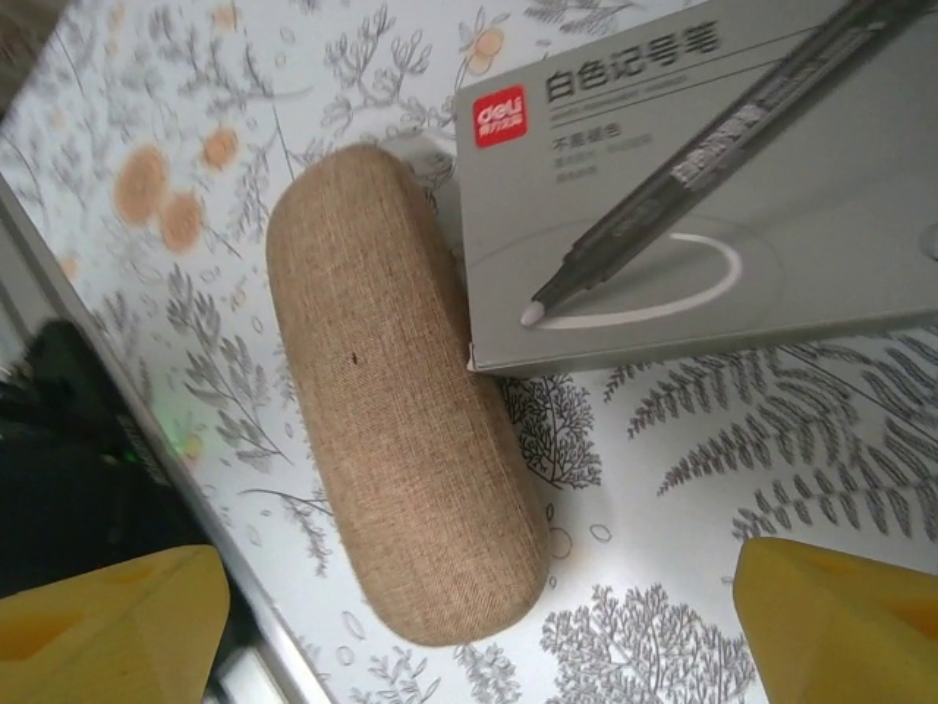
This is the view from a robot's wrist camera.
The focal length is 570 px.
Who is nearer to the camera, the marker box or the brown case?
Answer: The marker box.
Figure out the length of the brown case.
Answer: Roughly 6.0in.
Quick check: how far is the marker box seen at x=704, y=189 from the brown case seen at x=396, y=396?
Answer: Roughly 3.8in.
